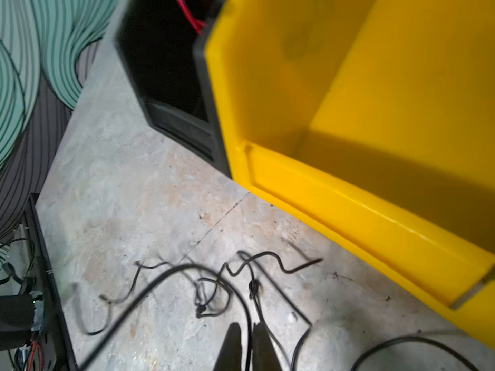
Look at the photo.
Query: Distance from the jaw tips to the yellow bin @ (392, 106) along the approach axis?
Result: 6.5 centimeters
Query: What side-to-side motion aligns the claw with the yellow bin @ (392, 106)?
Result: 7.7 centimeters right
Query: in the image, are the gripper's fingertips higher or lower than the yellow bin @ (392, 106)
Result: lower
